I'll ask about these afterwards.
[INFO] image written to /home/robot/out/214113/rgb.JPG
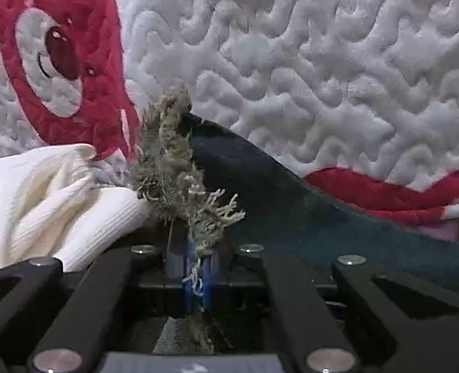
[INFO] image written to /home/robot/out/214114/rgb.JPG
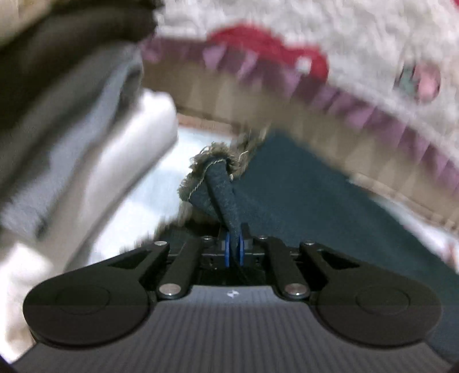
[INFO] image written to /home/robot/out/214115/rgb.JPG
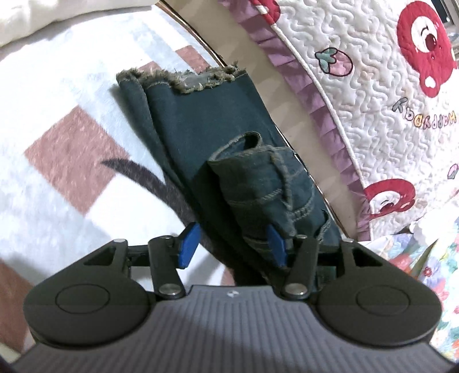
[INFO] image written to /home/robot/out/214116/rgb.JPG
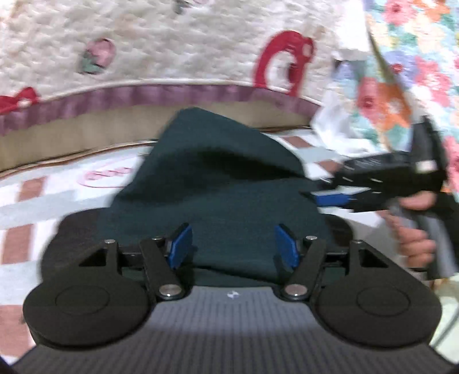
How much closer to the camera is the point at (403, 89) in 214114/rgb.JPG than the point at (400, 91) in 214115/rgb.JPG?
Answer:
12.7 cm.
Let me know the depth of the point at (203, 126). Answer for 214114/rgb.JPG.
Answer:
32.7 cm.
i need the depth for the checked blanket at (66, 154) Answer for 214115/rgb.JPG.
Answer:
11.5 cm.
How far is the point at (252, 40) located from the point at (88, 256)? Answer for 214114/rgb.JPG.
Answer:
32.7 cm.
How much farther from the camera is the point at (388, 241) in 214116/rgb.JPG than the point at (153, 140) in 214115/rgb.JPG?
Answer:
10.1 cm.
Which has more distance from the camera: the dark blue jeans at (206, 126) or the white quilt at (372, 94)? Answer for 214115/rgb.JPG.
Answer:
The white quilt.
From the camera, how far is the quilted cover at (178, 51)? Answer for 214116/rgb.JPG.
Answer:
34.6 cm.
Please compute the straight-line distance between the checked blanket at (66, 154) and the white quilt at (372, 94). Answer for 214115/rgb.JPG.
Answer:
51.3 cm.
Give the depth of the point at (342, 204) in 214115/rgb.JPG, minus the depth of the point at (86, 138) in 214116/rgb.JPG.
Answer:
20.1 cm.
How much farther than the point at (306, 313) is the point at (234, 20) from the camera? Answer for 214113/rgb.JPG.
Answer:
25.0 cm.
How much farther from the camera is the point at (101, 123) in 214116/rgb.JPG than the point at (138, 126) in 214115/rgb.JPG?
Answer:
18.5 cm.
